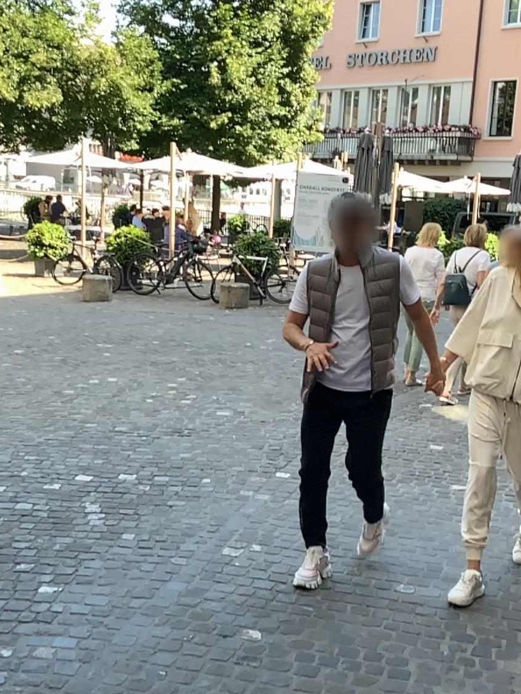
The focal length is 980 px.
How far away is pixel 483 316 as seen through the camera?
4.31 meters

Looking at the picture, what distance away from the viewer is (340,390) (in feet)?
13.9

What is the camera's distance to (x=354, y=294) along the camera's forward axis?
420 cm

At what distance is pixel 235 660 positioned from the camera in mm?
3577

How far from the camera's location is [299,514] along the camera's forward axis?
441 centimetres

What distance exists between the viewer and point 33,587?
13.7 ft

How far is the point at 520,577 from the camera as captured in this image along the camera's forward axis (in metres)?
4.50

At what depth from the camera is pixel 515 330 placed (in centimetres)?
425

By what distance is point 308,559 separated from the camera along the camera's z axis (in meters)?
4.26
